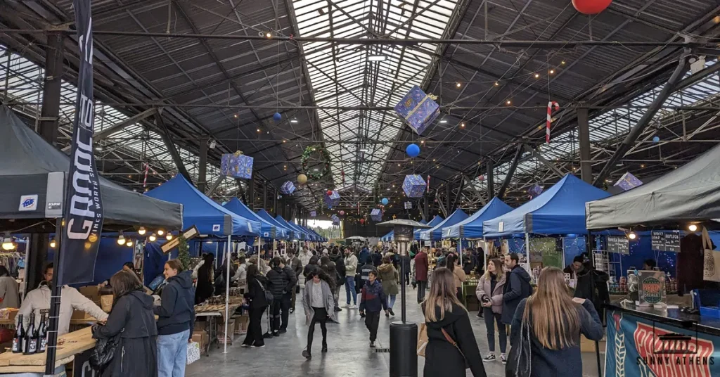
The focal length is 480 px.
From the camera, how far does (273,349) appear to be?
8.05 metres

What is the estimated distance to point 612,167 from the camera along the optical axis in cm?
1173

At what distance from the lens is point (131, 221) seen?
4.32 meters

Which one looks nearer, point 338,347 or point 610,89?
point 338,347

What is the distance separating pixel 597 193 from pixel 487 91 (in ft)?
19.1

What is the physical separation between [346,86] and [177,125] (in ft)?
18.6

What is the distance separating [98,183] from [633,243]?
13576 millimetres

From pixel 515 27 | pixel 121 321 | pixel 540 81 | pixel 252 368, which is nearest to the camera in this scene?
pixel 121 321

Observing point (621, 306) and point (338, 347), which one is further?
point (338, 347)

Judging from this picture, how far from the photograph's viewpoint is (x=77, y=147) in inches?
115

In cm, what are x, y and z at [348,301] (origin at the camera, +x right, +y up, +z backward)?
(-33, -321, -1365)

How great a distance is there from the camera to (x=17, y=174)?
11.1ft

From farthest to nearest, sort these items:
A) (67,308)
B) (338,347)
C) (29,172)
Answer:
(338,347) > (67,308) > (29,172)

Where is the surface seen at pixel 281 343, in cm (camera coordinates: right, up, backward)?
(-139, -275, -852)

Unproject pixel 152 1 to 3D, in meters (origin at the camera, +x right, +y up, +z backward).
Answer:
(-3.53, 3.18, -8.16)

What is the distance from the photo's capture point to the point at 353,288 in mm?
13320

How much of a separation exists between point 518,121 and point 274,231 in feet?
28.5

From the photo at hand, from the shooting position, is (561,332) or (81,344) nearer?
(561,332)

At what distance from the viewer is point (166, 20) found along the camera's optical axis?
8828mm

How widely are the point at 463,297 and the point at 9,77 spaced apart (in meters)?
11.8

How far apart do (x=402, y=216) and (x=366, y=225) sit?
562 centimetres

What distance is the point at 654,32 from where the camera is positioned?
8.89m

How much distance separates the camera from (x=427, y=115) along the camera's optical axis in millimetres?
8906
